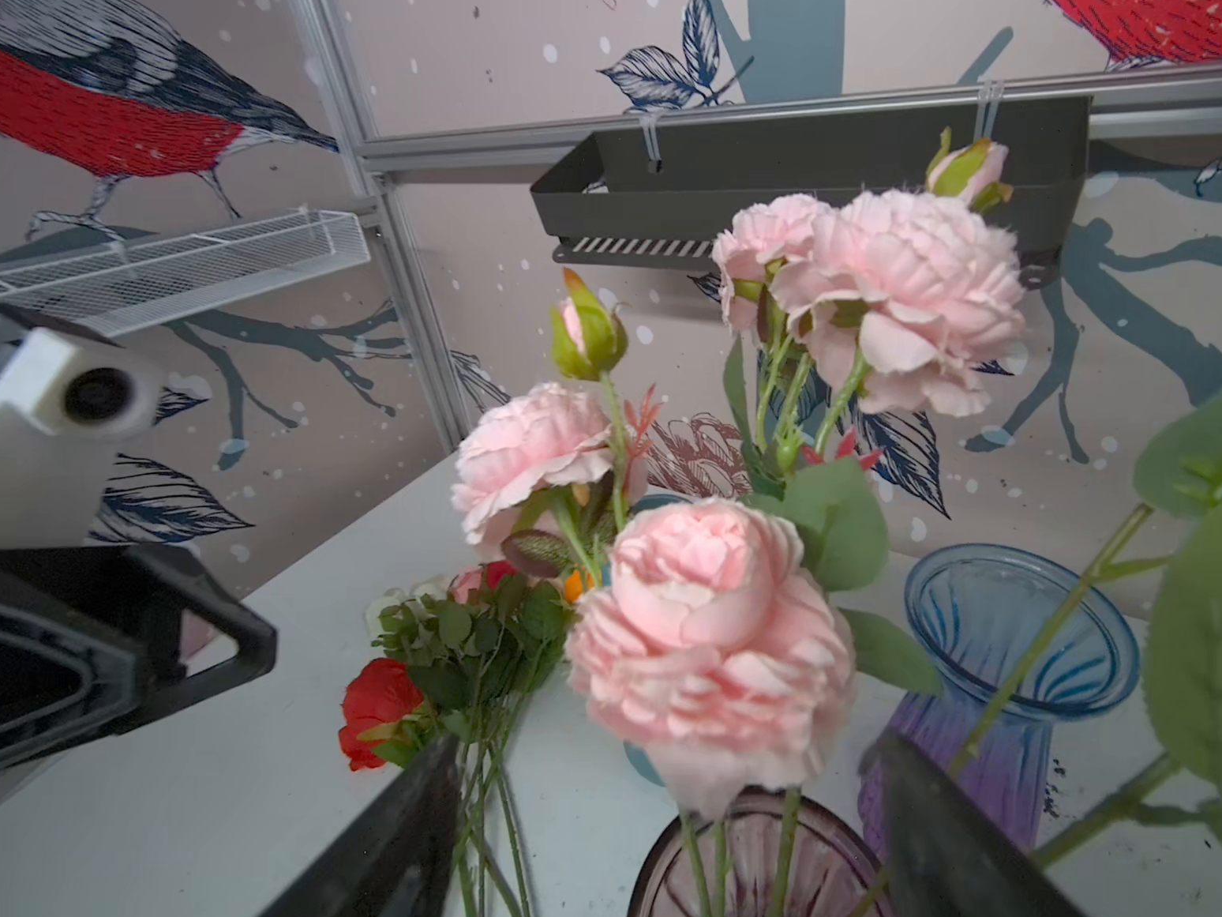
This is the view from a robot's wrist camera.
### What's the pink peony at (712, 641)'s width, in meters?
0.065 m.

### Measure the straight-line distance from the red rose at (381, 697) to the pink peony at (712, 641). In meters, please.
0.453 m.

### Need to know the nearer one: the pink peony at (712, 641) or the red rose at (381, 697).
The pink peony.

